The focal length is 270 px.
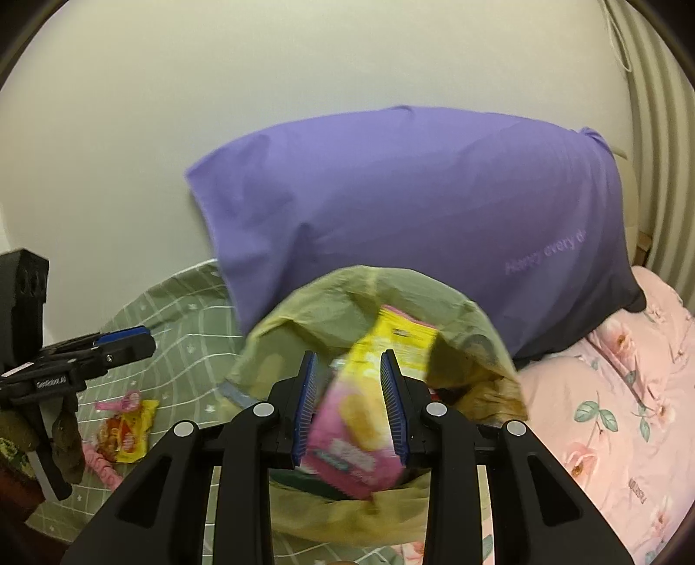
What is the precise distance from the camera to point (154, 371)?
37.5cm

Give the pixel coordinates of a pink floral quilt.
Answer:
(608, 413)

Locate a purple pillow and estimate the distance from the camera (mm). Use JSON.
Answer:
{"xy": [413, 209], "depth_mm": 329}

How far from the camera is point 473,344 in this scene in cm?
15.9

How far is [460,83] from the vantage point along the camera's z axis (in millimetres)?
380

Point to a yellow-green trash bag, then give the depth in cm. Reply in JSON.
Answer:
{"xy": [330, 304], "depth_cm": 24.9}

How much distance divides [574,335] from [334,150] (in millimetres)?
701

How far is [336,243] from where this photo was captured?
0.32 metres

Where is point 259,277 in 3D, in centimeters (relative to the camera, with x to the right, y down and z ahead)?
(-11.2, -2.0, 33.4)

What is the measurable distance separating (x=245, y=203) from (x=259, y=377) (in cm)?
23.3

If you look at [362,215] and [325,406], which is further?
[362,215]

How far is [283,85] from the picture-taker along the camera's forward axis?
1.054ft

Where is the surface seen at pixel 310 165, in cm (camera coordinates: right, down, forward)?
(-4.6, -16.1, 31.1)

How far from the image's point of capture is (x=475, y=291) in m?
0.40

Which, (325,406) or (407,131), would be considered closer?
(325,406)

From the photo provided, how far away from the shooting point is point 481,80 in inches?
15.04

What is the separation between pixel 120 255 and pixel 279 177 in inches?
13.66

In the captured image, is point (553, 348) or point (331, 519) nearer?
point (331, 519)

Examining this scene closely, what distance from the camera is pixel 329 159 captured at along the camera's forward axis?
0.31m

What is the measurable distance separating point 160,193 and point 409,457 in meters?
0.48
